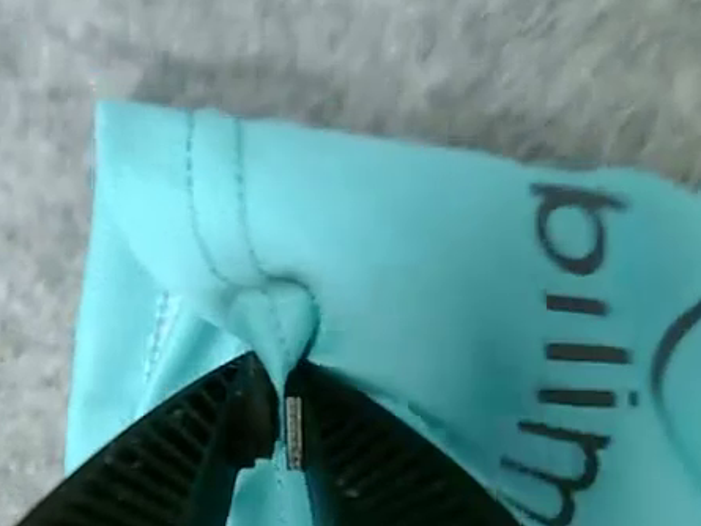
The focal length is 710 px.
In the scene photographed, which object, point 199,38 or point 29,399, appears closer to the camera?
point 199,38

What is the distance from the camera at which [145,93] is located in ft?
0.342

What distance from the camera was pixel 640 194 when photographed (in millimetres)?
115

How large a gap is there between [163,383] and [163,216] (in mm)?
31

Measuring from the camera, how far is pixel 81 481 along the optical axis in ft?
0.305

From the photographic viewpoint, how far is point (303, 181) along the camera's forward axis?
0.108 m

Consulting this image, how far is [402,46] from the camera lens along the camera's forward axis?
10.5 centimetres

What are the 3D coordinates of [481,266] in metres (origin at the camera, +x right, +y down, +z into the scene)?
(0.021, 0.001, 0.116)

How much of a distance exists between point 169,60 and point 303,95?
0.066ft

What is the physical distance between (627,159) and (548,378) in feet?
0.125

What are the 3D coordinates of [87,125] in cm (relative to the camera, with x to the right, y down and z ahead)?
(-4.0, -2.1, 10.6)

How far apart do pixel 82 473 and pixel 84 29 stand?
62 mm

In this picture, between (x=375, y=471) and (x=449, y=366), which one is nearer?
(x=375, y=471)

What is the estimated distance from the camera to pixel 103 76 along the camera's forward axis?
0.337 feet

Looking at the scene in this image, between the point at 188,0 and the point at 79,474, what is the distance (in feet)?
0.220

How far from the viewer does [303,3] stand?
10.1 cm

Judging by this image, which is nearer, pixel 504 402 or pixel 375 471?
pixel 375 471

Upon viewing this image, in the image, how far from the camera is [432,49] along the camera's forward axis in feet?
0.346

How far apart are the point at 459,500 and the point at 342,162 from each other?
0.164 ft

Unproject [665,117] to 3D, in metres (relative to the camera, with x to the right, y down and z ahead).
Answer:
(0.047, -0.022, 0.112)

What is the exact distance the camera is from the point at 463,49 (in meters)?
0.106
